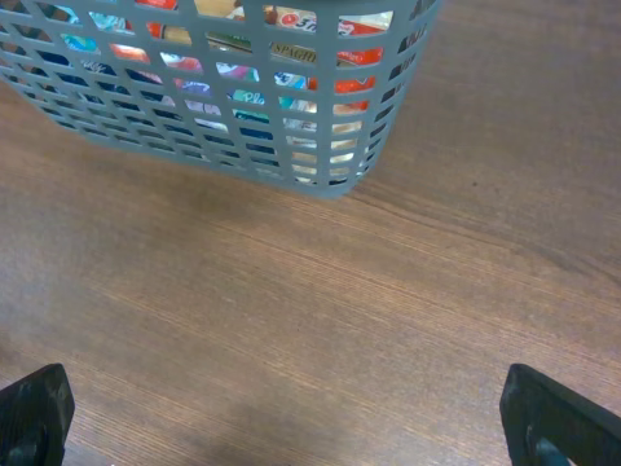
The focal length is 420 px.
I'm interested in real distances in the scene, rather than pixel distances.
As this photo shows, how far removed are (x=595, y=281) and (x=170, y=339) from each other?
1.269 feet

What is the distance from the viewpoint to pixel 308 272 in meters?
0.396

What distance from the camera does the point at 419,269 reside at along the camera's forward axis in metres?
0.395

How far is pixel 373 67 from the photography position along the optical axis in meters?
0.225

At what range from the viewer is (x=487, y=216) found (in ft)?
1.357

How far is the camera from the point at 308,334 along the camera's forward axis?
37.4 cm

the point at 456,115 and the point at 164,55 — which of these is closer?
the point at 164,55

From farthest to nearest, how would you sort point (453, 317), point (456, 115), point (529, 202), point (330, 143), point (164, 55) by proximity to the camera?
point (456, 115)
point (529, 202)
point (453, 317)
point (330, 143)
point (164, 55)

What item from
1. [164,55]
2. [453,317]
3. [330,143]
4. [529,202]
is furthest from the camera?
[529,202]

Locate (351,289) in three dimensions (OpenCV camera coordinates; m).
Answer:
(0.037, 0.052, 0.389)

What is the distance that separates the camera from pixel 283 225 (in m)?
0.415

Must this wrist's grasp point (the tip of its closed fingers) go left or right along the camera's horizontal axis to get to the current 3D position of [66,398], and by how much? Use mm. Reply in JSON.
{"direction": "left", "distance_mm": 50}

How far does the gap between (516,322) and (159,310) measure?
321 mm

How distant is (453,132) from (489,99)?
0.205 ft

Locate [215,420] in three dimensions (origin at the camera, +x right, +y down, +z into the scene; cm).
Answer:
(-8.0, 15.7, 34.8)

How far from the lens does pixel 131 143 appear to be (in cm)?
42.4

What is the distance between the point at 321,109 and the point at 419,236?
0.635 ft

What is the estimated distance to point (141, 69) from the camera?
26.8 centimetres

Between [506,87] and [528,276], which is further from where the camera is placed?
[506,87]

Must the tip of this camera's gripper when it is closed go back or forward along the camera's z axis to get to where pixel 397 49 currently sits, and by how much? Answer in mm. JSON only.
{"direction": "forward", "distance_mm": 122}

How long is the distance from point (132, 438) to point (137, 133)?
269mm

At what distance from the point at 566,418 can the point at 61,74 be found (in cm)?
37.7

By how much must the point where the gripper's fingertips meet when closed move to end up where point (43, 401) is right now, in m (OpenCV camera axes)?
(-0.049, 0.000, -0.014)

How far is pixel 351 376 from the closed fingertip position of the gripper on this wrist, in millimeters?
282

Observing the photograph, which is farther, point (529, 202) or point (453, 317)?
point (529, 202)

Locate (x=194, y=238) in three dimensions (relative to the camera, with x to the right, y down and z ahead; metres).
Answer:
(-0.115, 0.006, 0.412)

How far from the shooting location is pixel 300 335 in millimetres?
374
